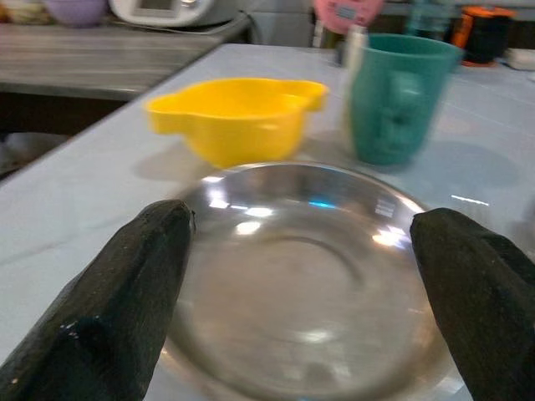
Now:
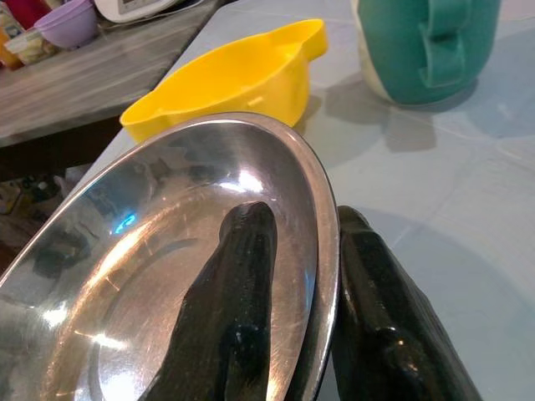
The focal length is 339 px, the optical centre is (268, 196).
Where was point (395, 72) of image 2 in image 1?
[364, 135]
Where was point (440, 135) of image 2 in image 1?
hidden
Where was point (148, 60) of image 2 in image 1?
[151, 63]
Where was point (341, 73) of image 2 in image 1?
[320, 128]
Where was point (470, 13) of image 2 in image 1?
[419, 113]
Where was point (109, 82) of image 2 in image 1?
[109, 69]
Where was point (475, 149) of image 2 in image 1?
hidden
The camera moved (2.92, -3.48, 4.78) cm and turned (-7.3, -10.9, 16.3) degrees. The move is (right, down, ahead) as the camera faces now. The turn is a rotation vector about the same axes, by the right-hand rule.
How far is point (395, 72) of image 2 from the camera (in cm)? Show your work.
Match in image 1: (364, 135)
Lens distortion: small
Without the rotation = (364, 135) rotated by (7.3, 10.9, -16.3) degrees = (412, 46)
Parallax in y = 46 - 72 = -26 px
Pixels from centre = 46 - 196 = -150 px
Depth = (focal length · move down - pixels from centre · move ahead) / parallax = (339 · (-3.48) - (-150) · 4.78) / (-26) = (-1179.72 - (-717)) / (-26) = -462.72 / (-26) = 17.8 cm
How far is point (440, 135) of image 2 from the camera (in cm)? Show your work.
Match in image 1: hidden, so can't triangulate
Depth ≈ 18.1 cm
